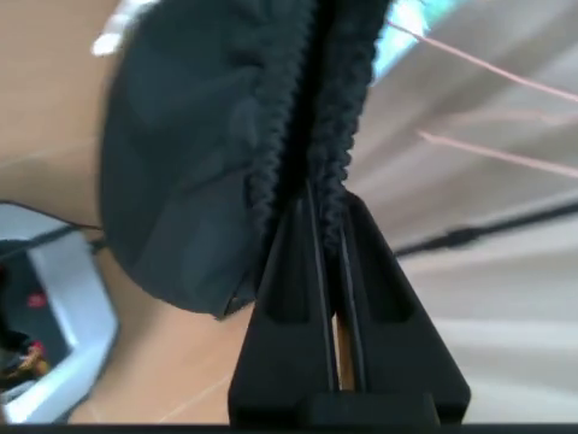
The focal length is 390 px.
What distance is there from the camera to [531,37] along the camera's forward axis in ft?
1.97

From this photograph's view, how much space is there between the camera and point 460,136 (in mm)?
740

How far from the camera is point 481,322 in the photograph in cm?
89.3

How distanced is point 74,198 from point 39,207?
0.09m

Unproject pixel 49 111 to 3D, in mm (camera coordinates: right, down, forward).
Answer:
(-697, -308, 1137)

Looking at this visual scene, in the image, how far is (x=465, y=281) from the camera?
3.098ft

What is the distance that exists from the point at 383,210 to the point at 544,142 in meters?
0.49

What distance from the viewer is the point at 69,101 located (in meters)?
1.16

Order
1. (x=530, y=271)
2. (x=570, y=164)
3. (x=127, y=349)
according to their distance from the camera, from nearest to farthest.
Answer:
1. (x=570, y=164)
2. (x=530, y=271)
3. (x=127, y=349)

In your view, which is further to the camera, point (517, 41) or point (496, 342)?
point (496, 342)

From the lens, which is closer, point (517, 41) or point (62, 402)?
point (517, 41)

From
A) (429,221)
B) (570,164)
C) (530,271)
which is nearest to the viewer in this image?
(570,164)

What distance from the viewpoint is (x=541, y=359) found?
818 millimetres

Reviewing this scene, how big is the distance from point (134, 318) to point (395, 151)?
847 mm

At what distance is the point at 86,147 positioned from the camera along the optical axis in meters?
1.16

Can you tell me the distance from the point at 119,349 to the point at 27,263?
36.2 cm

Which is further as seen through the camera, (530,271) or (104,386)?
(104,386)

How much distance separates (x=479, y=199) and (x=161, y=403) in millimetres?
984

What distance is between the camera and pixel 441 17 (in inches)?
25.78

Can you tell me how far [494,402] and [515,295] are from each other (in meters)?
0.37

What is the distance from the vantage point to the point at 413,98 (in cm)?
82.5

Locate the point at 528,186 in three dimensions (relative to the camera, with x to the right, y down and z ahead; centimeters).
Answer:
(42.2, -5.4, 67.6)

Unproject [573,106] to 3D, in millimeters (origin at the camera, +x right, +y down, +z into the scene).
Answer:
(429, -166, 574)
